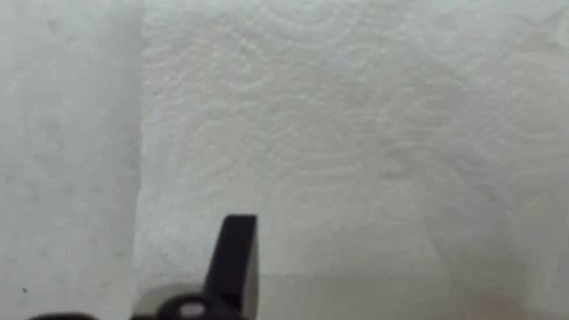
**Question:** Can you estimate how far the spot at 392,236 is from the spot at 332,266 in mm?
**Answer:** 22 millimeters

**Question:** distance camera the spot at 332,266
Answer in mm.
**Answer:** 227 millimeters

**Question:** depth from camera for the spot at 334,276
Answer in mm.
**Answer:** 228 millimeters

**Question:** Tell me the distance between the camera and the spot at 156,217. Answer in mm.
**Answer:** 232 millimeters

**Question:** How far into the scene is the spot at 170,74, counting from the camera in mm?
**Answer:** 214 millimeters

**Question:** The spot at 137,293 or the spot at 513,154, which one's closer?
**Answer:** the spot at 513,154

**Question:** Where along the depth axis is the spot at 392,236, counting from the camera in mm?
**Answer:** 220 millimeters

